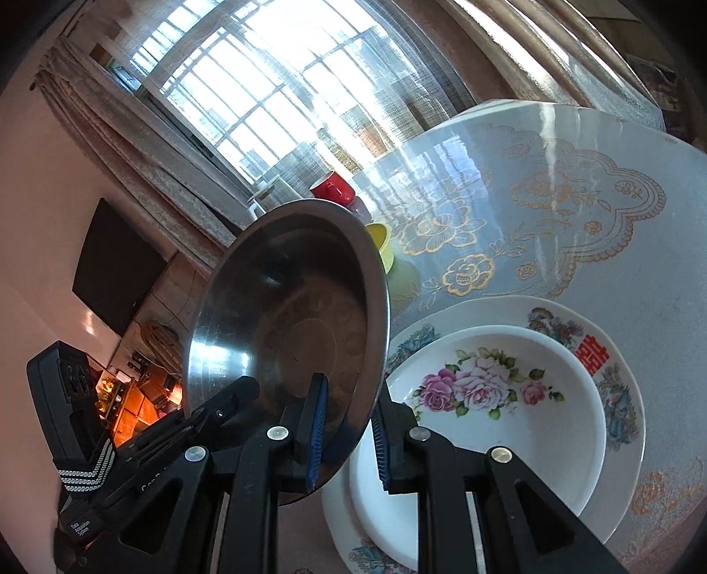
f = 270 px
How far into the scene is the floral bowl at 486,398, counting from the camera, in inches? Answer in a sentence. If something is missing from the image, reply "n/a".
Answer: Seen from the camera, the floral bowl at 486,398 lies at a depth of 5.9 inches.
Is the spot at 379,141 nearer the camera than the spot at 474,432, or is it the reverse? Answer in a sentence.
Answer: Of the spot at 379,141 and the spot at 474,432, nearest the camera position is the spot at 474,432.
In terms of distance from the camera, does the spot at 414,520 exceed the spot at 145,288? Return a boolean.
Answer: false
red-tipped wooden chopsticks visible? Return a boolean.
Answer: false
